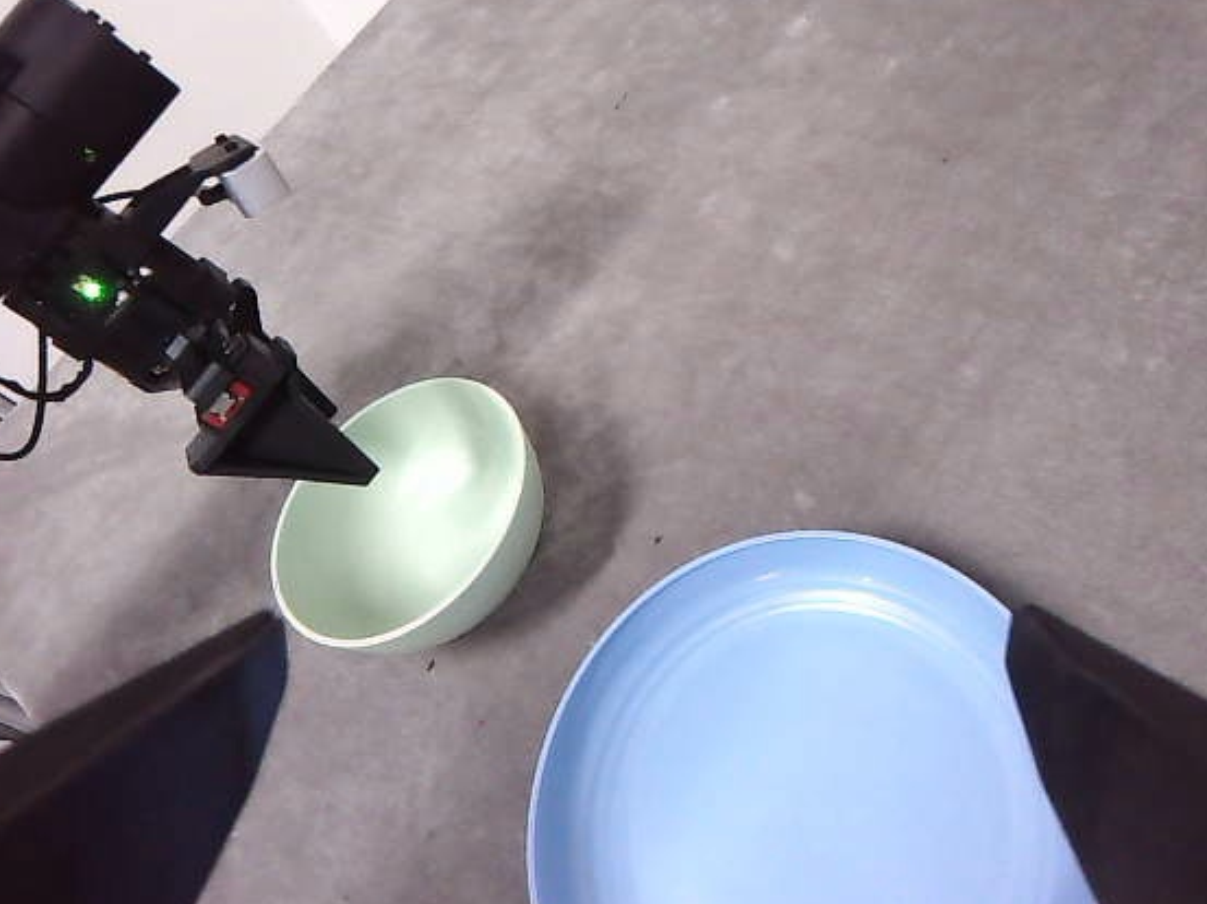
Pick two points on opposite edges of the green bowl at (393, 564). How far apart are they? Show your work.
Physical size ~ 13.4 cm
Opposite edges: (318, 641), (510, 407)
Apparent size = sqrt((510 - 318)**2 + (641 - 407)**2) = 303 px
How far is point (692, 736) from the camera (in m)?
0.378
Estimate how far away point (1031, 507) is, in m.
0.382
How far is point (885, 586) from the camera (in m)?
0.372
